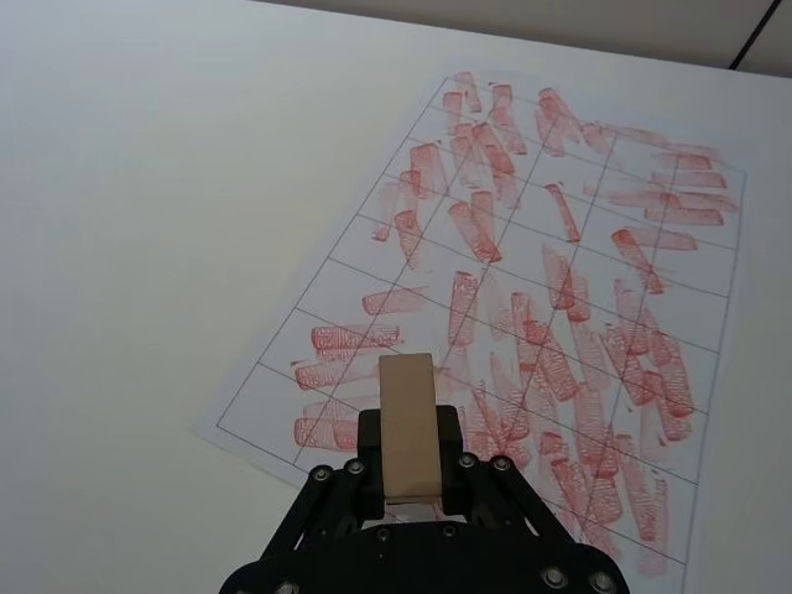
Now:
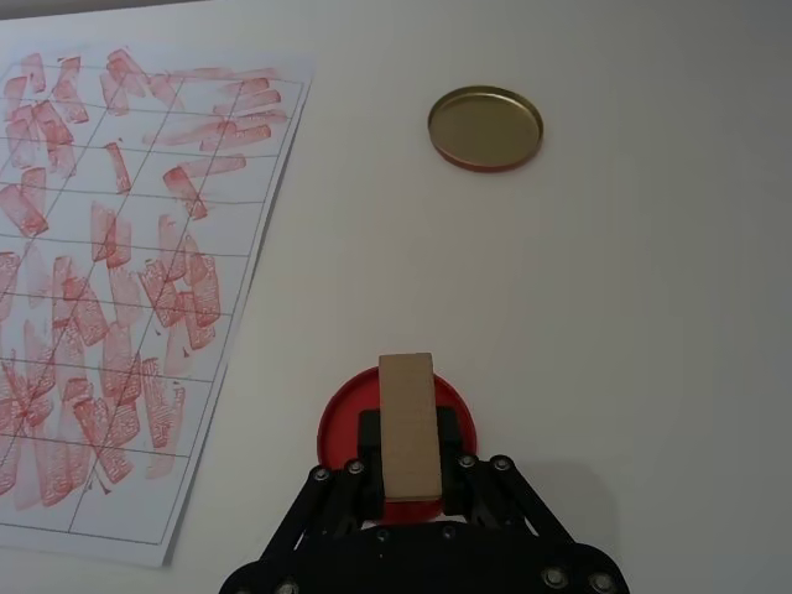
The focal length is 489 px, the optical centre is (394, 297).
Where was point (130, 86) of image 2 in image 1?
[563, 128]
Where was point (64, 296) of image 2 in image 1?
[527, 338]
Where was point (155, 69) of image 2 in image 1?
[586, 117]
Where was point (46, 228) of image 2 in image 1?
[499, 257]
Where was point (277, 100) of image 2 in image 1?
[723, 186]
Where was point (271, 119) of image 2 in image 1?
[719, 205]
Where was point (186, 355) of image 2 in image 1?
[662, 444]
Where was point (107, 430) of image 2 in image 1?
[587, 501]
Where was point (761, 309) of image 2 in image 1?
out of view
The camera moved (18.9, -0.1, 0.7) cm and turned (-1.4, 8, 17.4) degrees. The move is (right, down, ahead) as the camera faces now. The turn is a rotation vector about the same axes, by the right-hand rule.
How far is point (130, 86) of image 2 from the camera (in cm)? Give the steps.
In image 1: (563, 128)
Lens distortion: small
Corrected for the turn = (563, 128) rotated by (1.4, -8, -17.4) degrees = (434, 88)
Parallax in x = 434 − 130 = 304 px
Pixels from centre = 434 − 394 = 40 px
Depth = (focal length × move right − pixels from centre × move ahead) ÷ parallax = (489 × 18.9 − 40 × 0.7) ÷ 304 = (9242.1 − 28) ÷ 304 = 9214.1 ÷ 304 = 30.3 cm
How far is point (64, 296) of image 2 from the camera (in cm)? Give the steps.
In image 1: (527, 338)
Lens distortion: small
Corrected for the turn = (527, 338) rotated by (1.4, -8, -17.4) degrees = (461, 295)
Parallax in x = 461 − 64 = 397 px
Pixels from centre = 461 − 394 = 67 px
Depth = (focal length × move right − pixels from centre × move ahead) ÷ parallax = (489 × 18.9 − 67 × 0.7) ÷ 397 = (9242.1 − 46.9) ÷ 397 = 9195.2 ÷ 397 = 23.2 cm
